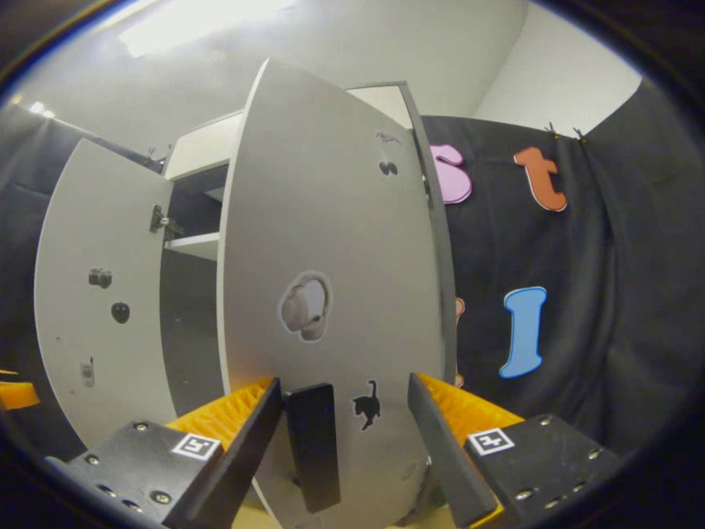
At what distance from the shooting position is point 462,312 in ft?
2.197

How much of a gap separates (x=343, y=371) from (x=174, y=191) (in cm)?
52.4

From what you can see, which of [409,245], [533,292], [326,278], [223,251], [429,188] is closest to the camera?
[223,251]

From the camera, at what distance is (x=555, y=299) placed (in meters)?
0.616

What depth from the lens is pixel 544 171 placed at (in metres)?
0.660

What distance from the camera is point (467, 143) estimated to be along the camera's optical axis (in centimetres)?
72.5

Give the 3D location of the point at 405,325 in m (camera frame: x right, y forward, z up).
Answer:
(0.055, 0.252, -0.070)

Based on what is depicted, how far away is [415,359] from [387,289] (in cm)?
9.6

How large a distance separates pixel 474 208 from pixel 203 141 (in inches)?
28.92

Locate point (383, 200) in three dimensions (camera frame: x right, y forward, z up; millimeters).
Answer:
(33, 261, 75)

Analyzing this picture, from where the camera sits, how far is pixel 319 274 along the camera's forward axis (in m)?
0.191

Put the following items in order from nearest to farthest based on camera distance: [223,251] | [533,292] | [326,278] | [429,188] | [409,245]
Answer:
[223,251] < [326,278] < [409,245] < [429,188] < [533,292]

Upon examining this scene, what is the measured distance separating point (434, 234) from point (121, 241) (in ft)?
1.607

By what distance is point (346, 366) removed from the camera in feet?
0.636

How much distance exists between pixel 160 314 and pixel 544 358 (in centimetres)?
102.0

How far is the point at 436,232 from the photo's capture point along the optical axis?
1.033 feet

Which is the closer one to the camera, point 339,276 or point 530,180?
point 339,276

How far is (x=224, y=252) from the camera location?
141mm

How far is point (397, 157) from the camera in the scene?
302 mm

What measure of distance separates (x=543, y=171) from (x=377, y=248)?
0.839 m

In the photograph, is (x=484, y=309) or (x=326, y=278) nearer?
(x=326, y=278)

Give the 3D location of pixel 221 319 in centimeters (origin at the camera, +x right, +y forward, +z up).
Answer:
(-7.6, 13.4, -3.6)
